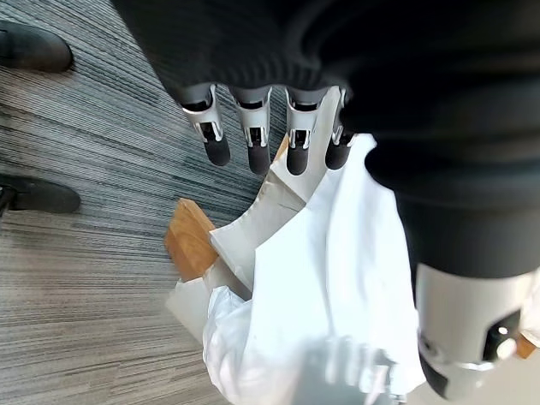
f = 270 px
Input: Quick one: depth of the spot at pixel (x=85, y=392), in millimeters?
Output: 774 mm
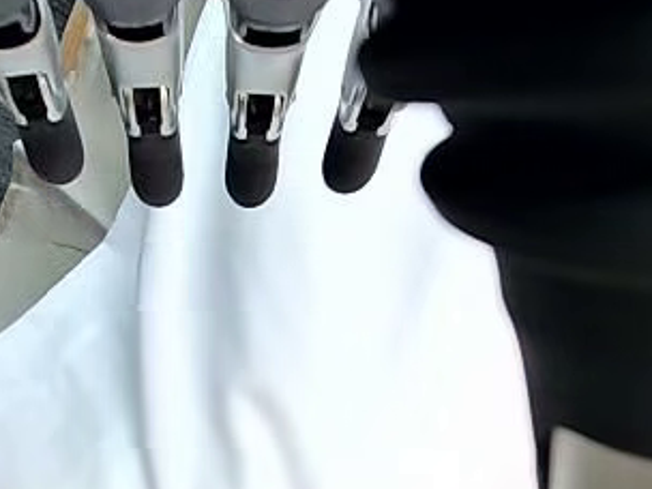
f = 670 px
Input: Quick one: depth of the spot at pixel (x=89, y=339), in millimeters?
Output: 285 mm
